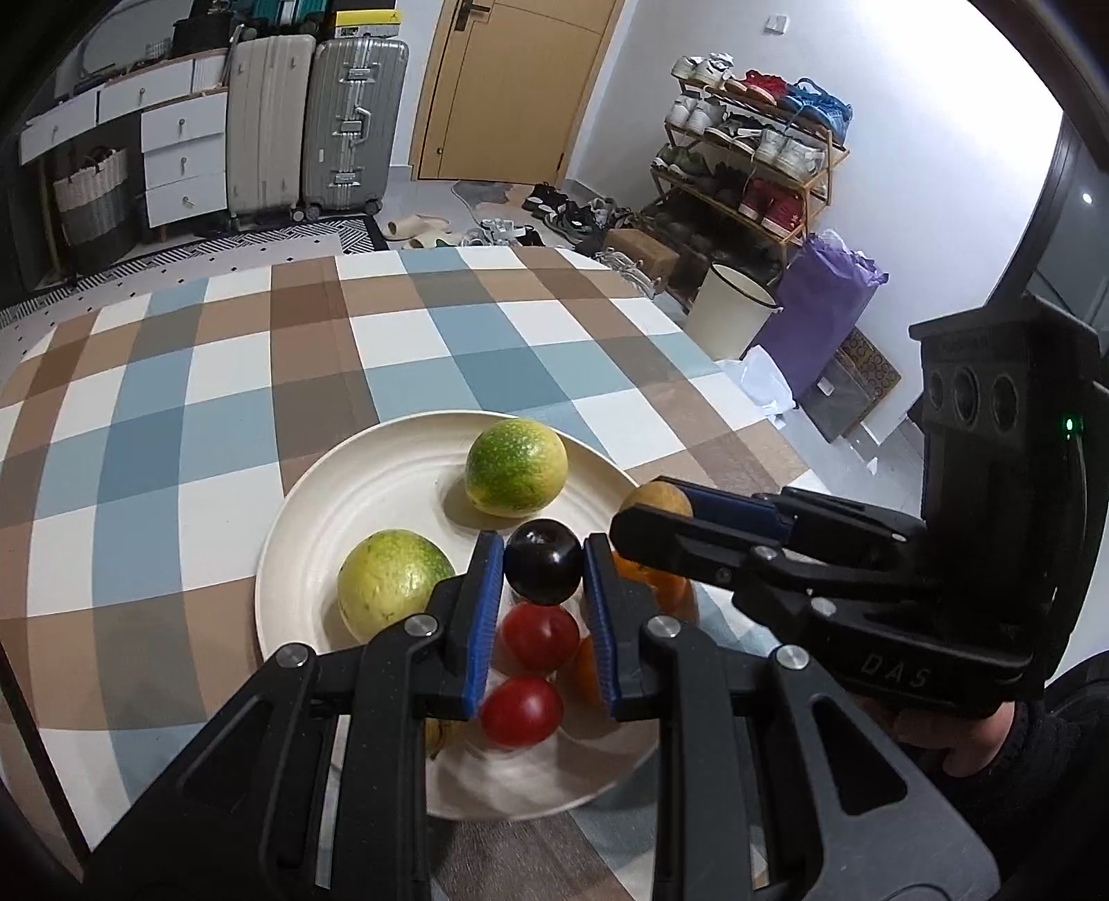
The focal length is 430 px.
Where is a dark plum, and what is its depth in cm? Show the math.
Pixel: (543, 562)
Opposite edges: (543, 518), (543, 606)
Apparent span = 606 - 518 = 88 px
Physical span ≈ 2.6 cm
Depth = focal length × physical span / apparent span = 430 × 2.6 / 88 = 12.7 cm
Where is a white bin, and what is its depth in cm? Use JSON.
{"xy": [734, 312], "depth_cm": 114.0}
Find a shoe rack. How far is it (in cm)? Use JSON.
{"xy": [748, 159], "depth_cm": 110.6}
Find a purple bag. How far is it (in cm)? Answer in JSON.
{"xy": [825, 305], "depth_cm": 104.8}
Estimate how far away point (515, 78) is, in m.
1.669
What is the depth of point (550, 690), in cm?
14.4
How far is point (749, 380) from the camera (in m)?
1.193
